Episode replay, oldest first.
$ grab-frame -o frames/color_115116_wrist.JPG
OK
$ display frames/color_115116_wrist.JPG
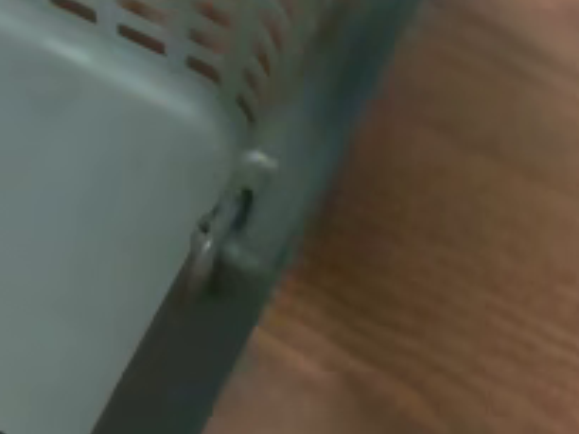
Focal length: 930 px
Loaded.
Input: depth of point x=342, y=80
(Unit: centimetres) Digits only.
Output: 19.2
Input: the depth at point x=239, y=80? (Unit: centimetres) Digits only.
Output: 44.9
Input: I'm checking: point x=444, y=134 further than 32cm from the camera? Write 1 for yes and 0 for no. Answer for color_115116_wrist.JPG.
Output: 1
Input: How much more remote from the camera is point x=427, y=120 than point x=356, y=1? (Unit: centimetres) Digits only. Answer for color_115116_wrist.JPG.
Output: 29.4
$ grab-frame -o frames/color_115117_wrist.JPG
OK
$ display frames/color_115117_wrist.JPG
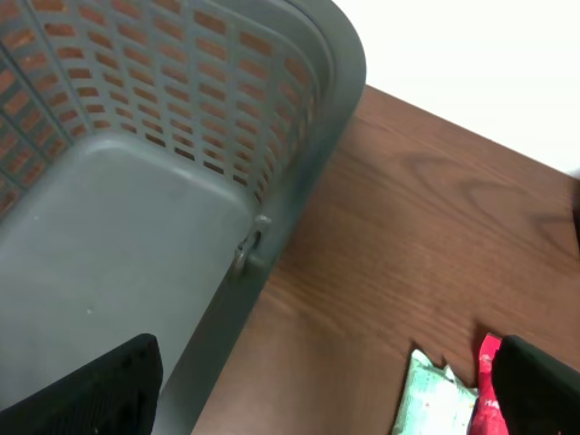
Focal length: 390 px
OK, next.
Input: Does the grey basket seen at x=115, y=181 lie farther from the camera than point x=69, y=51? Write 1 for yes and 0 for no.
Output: 1
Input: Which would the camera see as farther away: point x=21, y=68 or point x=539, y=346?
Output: point x=539, y=346
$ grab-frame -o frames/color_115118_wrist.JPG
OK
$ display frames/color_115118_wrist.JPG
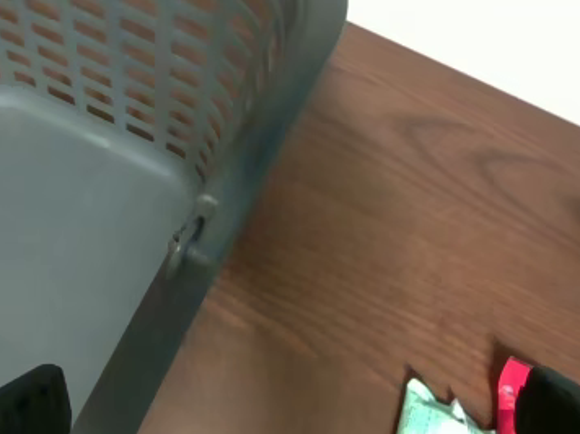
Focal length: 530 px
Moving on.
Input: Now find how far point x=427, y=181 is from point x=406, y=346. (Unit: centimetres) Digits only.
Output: 16.5
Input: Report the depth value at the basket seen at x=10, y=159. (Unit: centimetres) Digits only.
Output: 44.8
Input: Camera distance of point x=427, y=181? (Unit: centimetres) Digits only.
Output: 52.3
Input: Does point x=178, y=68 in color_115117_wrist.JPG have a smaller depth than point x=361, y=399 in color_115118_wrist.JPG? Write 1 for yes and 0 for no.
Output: 1
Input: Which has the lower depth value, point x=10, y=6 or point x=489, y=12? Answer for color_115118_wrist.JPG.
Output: point x=10, y=6
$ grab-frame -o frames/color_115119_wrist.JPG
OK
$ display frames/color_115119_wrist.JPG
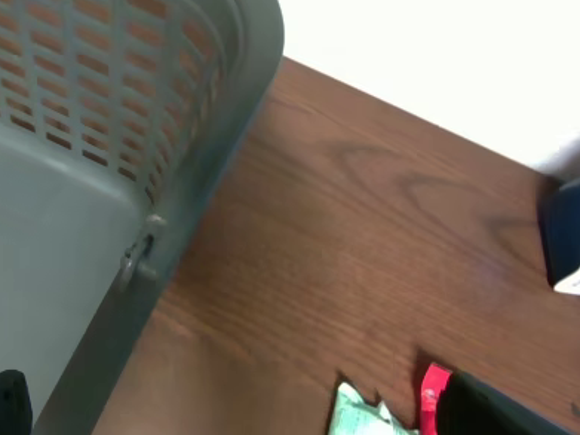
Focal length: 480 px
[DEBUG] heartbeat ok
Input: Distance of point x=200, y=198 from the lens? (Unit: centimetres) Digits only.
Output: 18.6
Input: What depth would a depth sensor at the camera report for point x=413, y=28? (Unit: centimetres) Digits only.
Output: 51.4
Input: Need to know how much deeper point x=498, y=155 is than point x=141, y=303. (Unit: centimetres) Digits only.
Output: 46.2
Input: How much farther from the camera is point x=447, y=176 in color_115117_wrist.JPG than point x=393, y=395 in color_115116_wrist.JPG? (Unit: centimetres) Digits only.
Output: 8.7
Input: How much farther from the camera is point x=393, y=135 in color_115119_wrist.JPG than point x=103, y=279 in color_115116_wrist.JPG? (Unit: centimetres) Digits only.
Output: 13.9
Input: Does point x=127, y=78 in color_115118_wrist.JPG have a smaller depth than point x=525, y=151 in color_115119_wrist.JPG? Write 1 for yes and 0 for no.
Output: 1
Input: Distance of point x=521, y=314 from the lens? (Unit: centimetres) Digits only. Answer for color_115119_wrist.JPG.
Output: 54.5
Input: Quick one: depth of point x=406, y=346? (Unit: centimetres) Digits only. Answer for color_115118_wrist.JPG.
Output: 45.9
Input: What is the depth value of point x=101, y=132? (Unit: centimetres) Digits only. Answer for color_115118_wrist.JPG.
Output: 46.5
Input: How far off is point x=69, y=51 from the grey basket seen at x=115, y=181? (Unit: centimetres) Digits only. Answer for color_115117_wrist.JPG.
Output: 15.0
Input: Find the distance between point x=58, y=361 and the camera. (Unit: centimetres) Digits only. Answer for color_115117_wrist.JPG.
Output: 39.6
